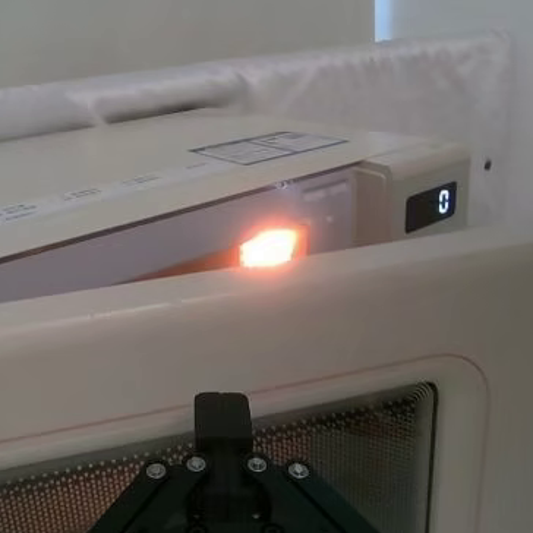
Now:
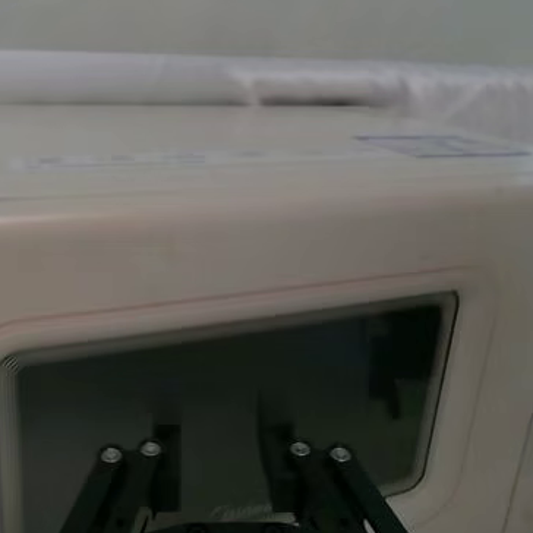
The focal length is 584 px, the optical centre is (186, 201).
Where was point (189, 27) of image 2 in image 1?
[25, 52]
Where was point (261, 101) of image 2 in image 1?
[106, 120]
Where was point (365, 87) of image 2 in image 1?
[205, 88]
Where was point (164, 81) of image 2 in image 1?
[3, 116]
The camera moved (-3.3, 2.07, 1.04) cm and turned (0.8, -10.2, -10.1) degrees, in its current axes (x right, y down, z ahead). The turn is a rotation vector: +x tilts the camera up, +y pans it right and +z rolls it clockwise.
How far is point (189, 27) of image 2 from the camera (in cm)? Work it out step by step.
Match in image 1: (25, 52)
Lens distortion: small
With the camera's turn undone = (25, 52) rotated by (-0.8, 10.2, 10.1) degrees = (159, 49)
Parallax in x = 159 - 189 = -30 px
Pixels from centre = 159 - 186 = -27 px
Depth = (focal length * move right - pixels from centre * move ahead) / parallax = (584 * (-3.3) - (-27) * 1.04) / (-30) = (-1927.2 - (-28.08)) / (-30) = -1899.12 / (-30) = 63.3 cm
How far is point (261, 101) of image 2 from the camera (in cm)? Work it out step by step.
Match in image 1: (106, 120)
Lens distortion: small
With the camera's turn undone = (106, 120) rotated by (-0.8, 10.2, 10.1) degrees = (225, 125)
Parallax in x = 225 - 261 = -36 px
Pixels from centre = 225 - 186 = 39 px
Depth = (focal length * move right - pixels from centre * move ahead) / parallax = (584 * (-3.3) - 39 * 1.04) / (-36) = (-1927.2 - 40.56) / (-36) = -1967.76 / (-36) = 54.7 cm
